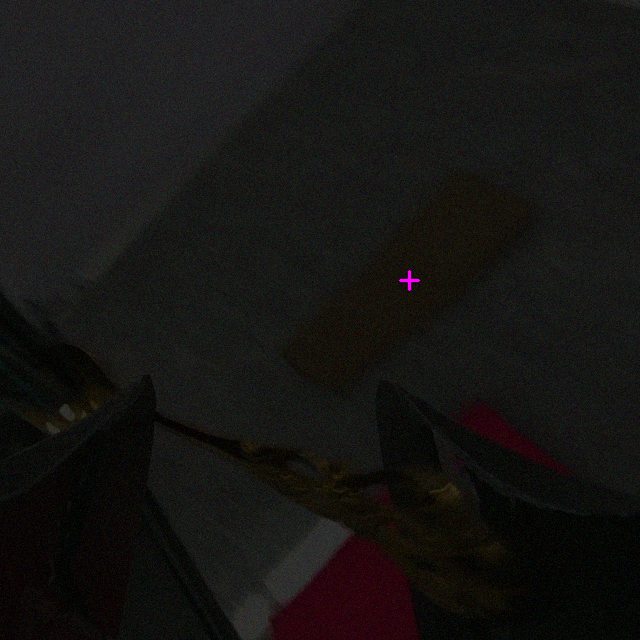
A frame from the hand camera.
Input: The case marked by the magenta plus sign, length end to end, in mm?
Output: 258
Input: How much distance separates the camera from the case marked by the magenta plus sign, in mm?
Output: 497
